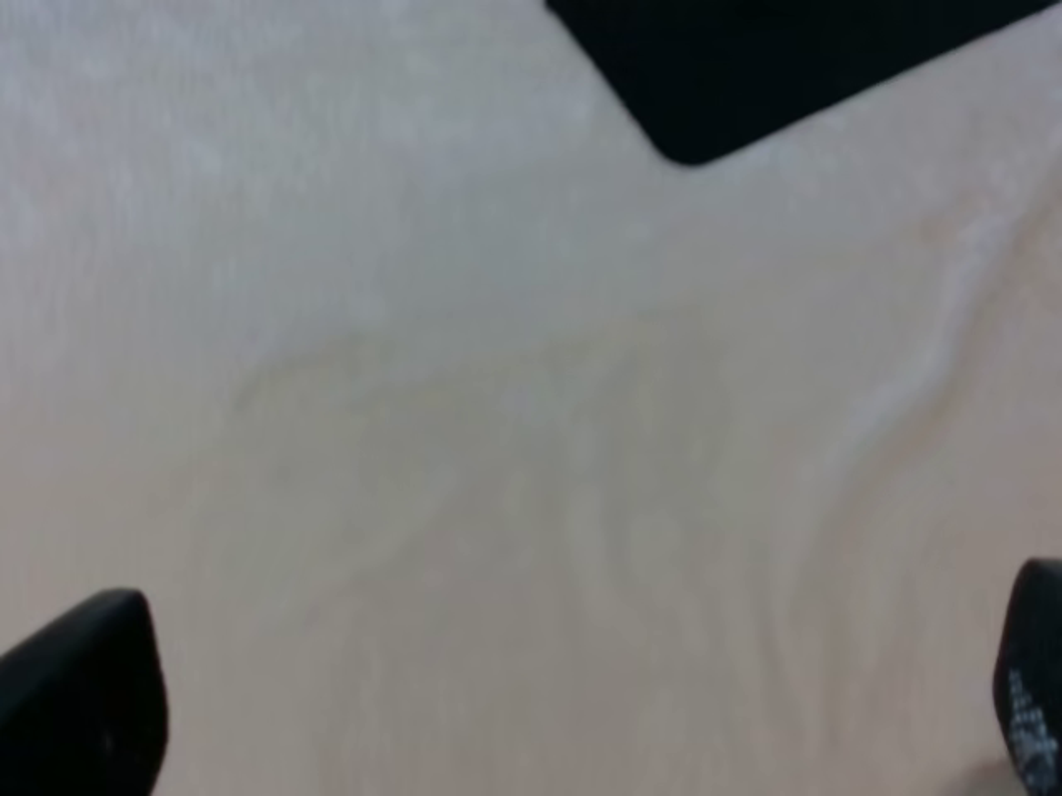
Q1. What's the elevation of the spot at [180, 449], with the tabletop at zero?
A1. Approx. 0.0 in.

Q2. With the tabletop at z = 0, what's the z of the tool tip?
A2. Approx. 8.4 in.

